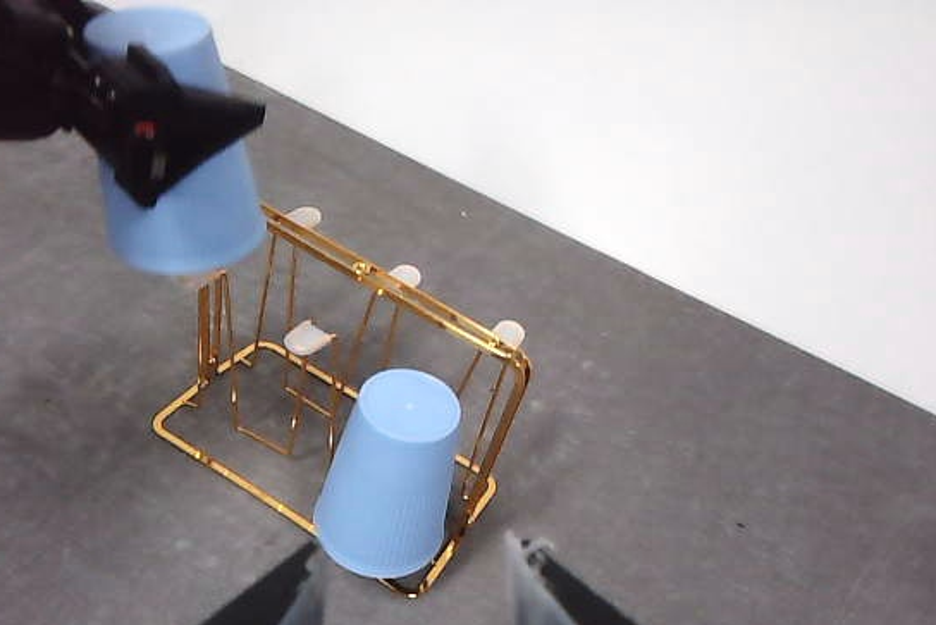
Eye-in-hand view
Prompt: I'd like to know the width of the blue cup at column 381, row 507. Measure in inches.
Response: approx. 2.6 in

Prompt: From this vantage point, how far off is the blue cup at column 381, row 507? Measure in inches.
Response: approx. 16.6 in

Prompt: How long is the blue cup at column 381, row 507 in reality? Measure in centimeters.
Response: approx. 12.5 cm

